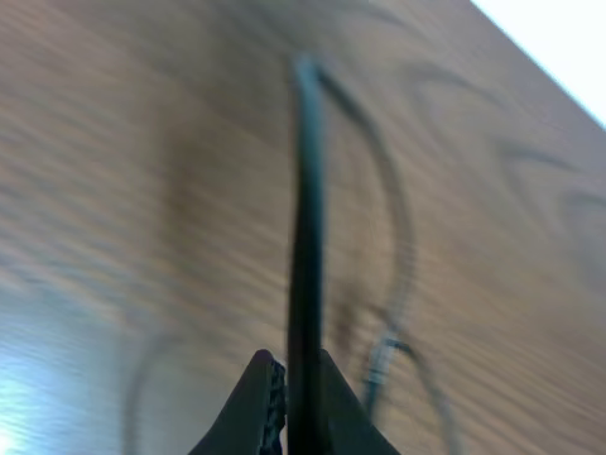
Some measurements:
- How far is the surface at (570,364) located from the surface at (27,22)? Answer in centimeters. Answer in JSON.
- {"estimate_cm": 48.7}
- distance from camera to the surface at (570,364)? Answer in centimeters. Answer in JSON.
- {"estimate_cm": 38.1}
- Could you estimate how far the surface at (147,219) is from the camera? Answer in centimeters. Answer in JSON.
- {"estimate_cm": 23.1}
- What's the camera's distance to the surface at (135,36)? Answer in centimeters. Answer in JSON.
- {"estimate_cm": 23.3}
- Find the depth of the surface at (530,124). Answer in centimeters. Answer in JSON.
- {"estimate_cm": 37.2}
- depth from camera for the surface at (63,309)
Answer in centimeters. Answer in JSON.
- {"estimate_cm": 21.2}
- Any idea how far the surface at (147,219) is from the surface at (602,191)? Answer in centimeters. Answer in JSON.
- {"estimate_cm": 42.8}
